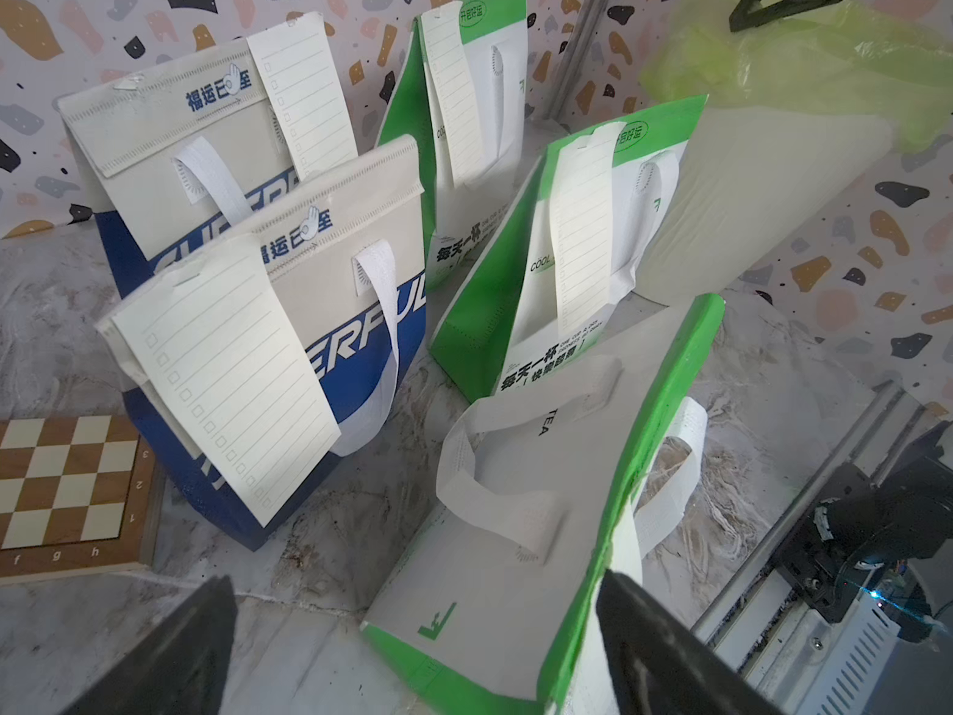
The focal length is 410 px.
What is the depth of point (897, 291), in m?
0.57
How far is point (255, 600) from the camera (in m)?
0.34
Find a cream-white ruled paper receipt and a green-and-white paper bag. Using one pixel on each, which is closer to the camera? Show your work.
Cream-white ruled paper receipt: at (208, 332), depth ≈ 17.9 cm
Green-and-white paper bag: at (460, 111), depth ≈ 40.1 cm
Comparison: 17.9 < 40.1
Closer to the camera: cream-white ruled paper receipt
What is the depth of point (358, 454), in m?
0.41
